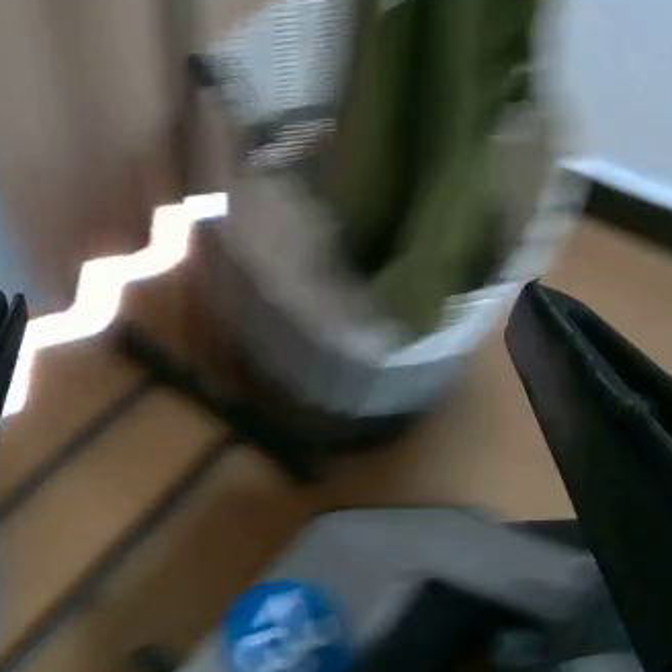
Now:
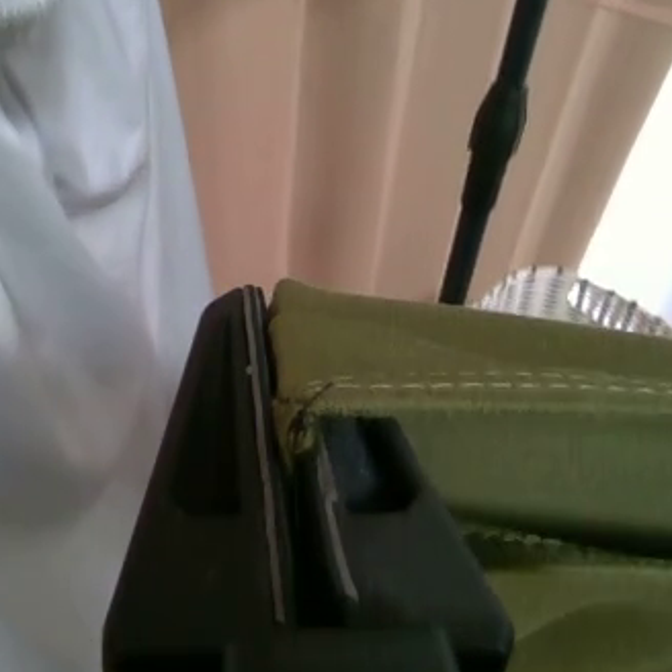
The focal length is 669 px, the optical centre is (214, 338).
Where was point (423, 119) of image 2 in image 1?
out of view
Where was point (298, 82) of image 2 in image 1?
out of view
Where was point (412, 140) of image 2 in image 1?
out of view
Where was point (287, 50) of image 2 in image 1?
out of view
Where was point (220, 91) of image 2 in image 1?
out of view
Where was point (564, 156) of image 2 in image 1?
out of view
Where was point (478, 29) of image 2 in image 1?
out of view
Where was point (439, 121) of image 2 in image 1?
out of view
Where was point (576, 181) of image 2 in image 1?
out of view
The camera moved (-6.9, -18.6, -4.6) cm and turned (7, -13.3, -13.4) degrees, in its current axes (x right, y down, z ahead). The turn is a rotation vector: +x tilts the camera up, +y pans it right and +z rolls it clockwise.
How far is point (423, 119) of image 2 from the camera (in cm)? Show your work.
Match in image 1: out of view, so can't triangulate
Depth ≈ 75.7 cm
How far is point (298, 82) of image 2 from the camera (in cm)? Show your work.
Match in image 1: out of view, so can't triangulate
Depth ≈ 67.6 cm
